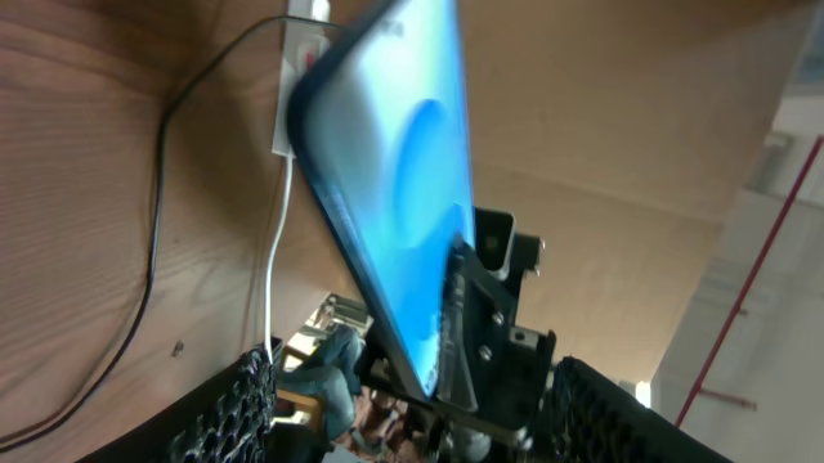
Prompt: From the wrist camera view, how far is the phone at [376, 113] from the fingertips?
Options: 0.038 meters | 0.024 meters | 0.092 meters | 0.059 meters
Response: 0.059 meters

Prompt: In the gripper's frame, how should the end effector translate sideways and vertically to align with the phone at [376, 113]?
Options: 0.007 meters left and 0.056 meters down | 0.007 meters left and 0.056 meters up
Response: 0.007 meters left and 0.056 meters up

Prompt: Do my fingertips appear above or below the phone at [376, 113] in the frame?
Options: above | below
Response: below

